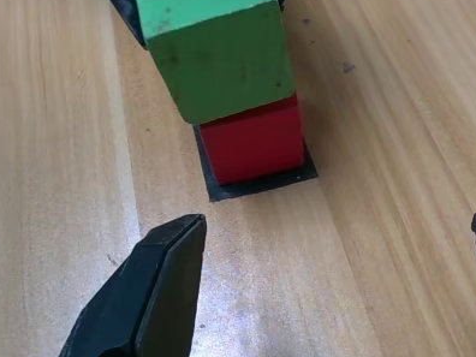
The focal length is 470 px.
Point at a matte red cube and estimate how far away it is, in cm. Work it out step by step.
Pixel: (255, 143)
Endpoints: (208, 159), (300, 129)
Size in the image = sqrt((300 - 208)^2 + (159 - 129)^2) = 97 px
True size ≈ 3.8 cm
Depth = focal length * true size / size in the image = 470 * 3.8 / 97 = 18.4 cm
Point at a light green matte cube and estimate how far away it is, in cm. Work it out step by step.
Pixel: (209, 11)
Endpoints: (147, 48), (278, 7)
Size in the image = sqrt((278 - 147)^2 + (48 - 7)^2) = 137 px
True size ≈ 3.8 cm
Depth = focal length * true size / size in the image = 470 * 3.8 / 137 = 13.0 cm
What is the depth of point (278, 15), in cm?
13.3
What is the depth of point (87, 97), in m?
0.234
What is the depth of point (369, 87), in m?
0.228
